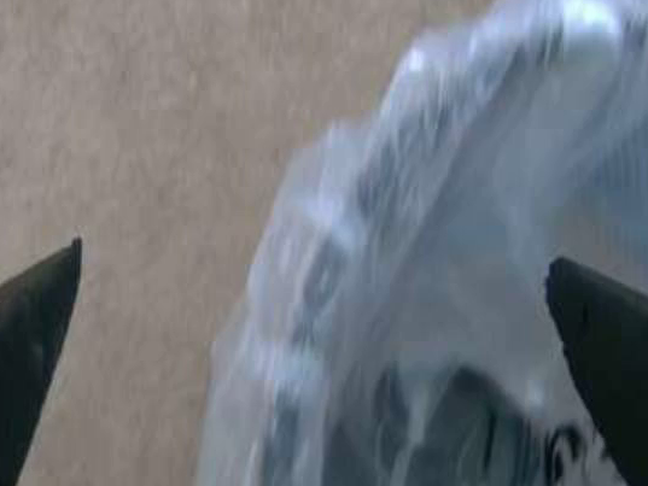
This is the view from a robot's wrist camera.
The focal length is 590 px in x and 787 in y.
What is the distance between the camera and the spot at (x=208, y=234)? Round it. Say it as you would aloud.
forty-three centimetres

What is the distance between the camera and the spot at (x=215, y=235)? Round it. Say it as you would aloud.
forty-three centimetres

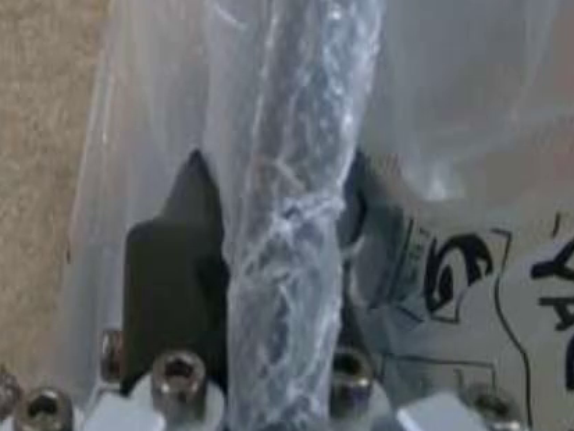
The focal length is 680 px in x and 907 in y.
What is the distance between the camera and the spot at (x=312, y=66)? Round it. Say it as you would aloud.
nine centimetres

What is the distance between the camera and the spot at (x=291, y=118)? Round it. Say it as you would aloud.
nine centimetres

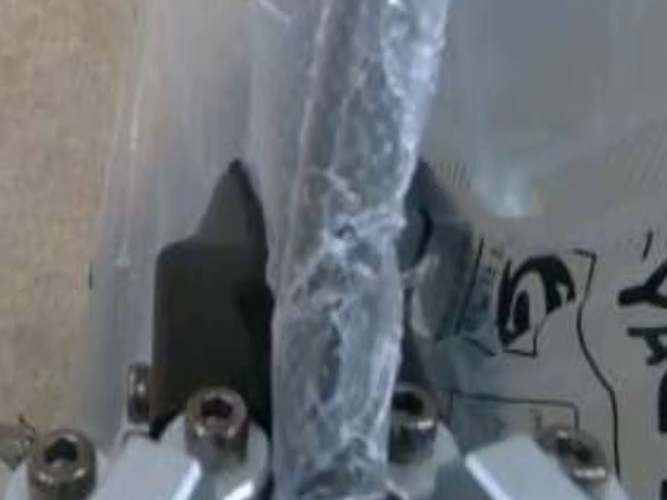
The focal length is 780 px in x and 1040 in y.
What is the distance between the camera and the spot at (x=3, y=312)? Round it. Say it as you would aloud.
forty centimetres

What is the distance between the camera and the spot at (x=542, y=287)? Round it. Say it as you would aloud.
twenty-nine centimetres

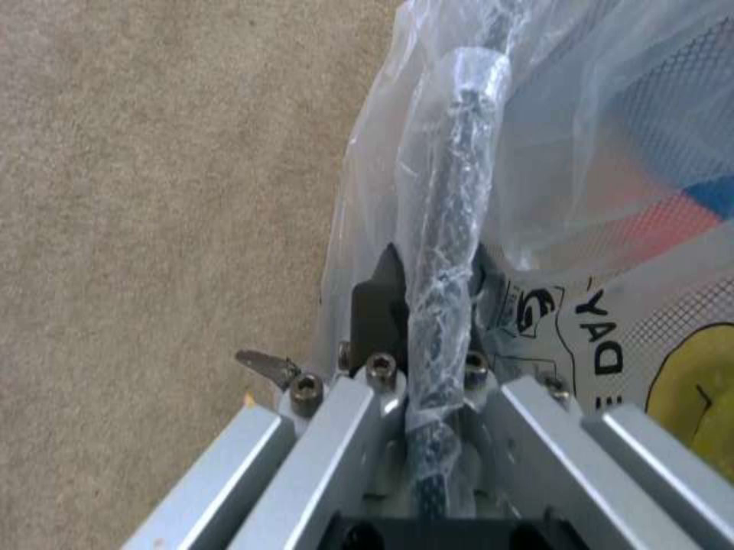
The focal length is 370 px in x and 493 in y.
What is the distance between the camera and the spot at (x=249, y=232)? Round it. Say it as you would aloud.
thirty-eight centimetres

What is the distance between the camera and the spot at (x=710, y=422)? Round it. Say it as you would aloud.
nineteen centimetres

